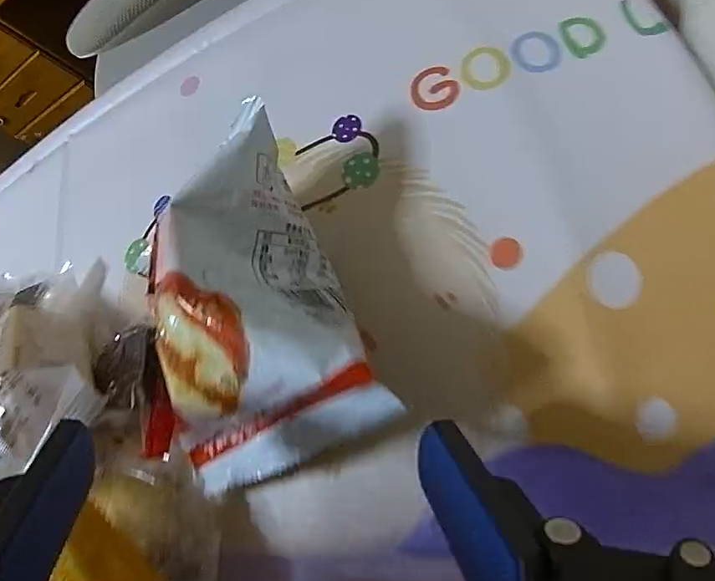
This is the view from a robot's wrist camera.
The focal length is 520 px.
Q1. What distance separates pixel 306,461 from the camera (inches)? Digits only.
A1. 6.6

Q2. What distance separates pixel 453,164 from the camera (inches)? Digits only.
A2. 6.9

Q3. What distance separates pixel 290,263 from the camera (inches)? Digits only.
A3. 5.2

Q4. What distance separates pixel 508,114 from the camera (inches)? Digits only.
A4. 6.7

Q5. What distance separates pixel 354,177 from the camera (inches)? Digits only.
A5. 7.4

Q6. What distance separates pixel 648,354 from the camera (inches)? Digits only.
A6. 5.3

